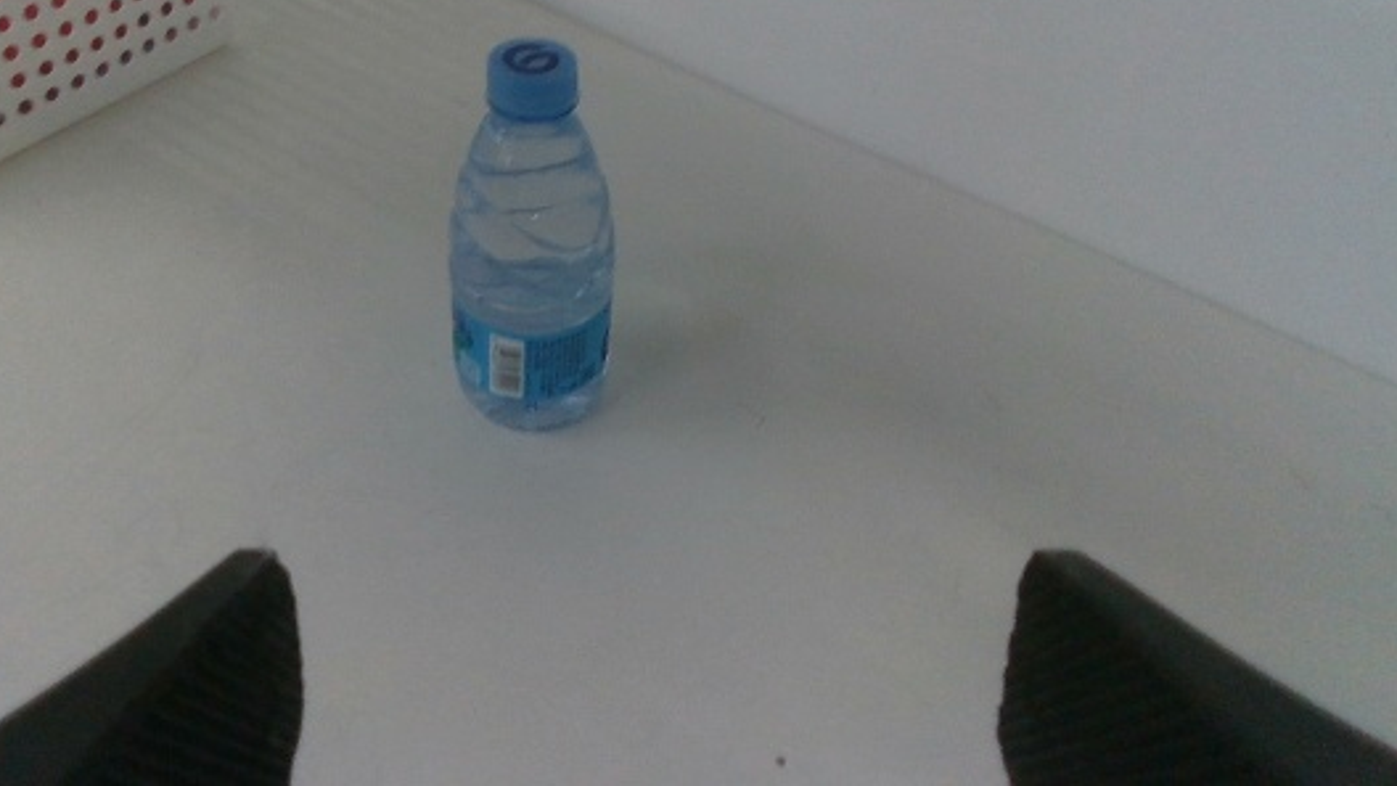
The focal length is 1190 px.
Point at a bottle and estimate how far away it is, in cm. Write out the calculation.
Position in the image: (530, 215)
Edges: (451, 235), (612, 235)
Size in pixels = 612 - 451 = 161 px
True size ≈ 6.0 cm
Depth = focal length · true size / size in pixels = 1190 · 6.0 / 161 = 44.3 cm
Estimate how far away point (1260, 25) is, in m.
0.52
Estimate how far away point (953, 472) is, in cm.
49.2
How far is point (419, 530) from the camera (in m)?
0.46
